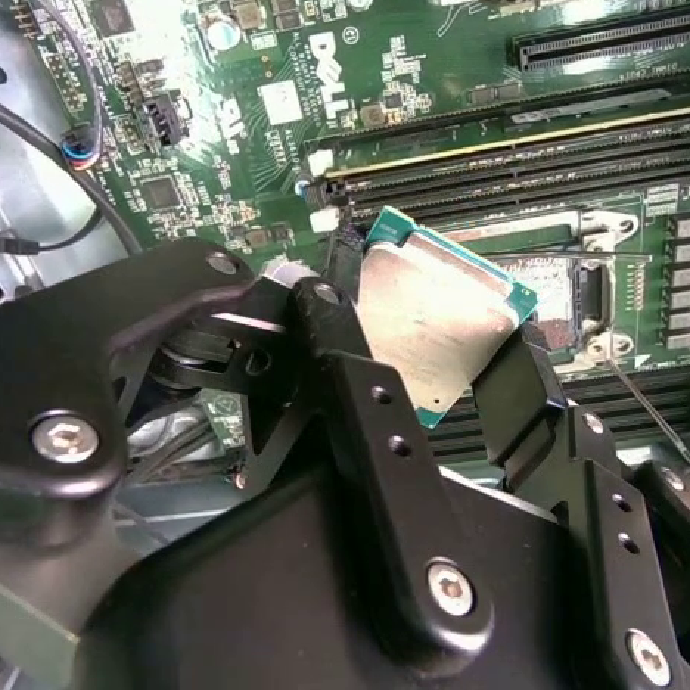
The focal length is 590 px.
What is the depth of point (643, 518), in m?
0.092
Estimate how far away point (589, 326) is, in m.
0.243
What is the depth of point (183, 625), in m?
0.055
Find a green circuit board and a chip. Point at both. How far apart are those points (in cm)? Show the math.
Green circuit board: at (272, 70), depth ≈ 19.2 cm
Chip: at (112, 18), depth ≈ 18.3 cm
Gap in the image plane ≈ 5.1 cm
Depth gap = 19.2 − 18.3 = 0.9 cm
Straight-line distance = √(gap in the image plane² + depth gap²) = √(5.1² + 0.9²) = 5.2 cm
